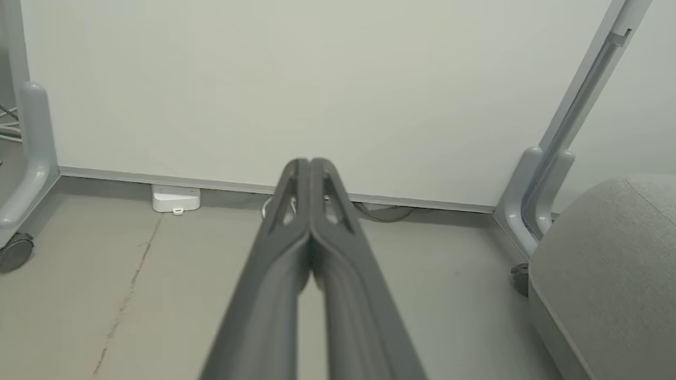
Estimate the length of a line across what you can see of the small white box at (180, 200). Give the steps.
Actual size ≈ 9.5 cm
Opposite edges: (152, 198), (200, 202)
Size in the image = √((200 - 152)² + (202 - 198)²) = 48 px
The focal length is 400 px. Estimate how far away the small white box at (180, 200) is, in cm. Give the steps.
Depth = focal length · actual size / size in the image = 400 · 9.5 / 48 = 79.2 cm
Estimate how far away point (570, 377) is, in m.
0.576
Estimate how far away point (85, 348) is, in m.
0.558
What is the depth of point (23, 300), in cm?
60.2
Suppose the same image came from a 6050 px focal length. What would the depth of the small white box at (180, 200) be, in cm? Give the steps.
Depth = focal length · actual size / size in the image = 6050 · 9.5 / 48 = 1197.4 cm
